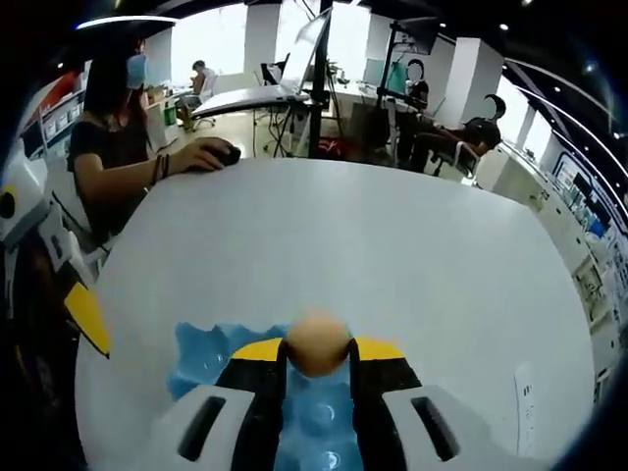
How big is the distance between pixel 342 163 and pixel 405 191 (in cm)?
14.3

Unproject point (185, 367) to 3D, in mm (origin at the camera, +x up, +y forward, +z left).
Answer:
(-98, 118, 104)

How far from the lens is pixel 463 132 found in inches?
50.97

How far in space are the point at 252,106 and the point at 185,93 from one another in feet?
11.012

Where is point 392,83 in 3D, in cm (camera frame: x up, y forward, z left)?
(114.0, 107.8, -53.8)

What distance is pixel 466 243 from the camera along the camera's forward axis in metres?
0.291

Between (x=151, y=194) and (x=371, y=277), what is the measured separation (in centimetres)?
41.8

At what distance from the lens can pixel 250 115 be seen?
3065mm

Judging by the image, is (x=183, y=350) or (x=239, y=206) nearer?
(x=183, y=350)

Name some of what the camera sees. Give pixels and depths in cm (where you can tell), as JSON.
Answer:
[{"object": "tan egg", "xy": [316, 345], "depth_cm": 10.6}, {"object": "blue egg tray", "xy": [206, 361], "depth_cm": 13.1}, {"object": "stand", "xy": [319, 77], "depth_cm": 44.3}, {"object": "mouse", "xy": [232, 154], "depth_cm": 36.5}, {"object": "person", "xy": [113, 147]}, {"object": "white table", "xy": [392, 255], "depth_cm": 25.7}]

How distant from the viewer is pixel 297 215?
289mm

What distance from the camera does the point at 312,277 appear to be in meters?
0.224

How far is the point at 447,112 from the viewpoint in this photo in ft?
8.791

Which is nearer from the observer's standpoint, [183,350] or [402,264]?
[183,350]

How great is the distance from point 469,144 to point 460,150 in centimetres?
12.9

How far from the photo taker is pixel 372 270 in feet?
0.782

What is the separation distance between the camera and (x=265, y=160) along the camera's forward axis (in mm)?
395

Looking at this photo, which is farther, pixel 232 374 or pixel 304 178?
pixel 304 178
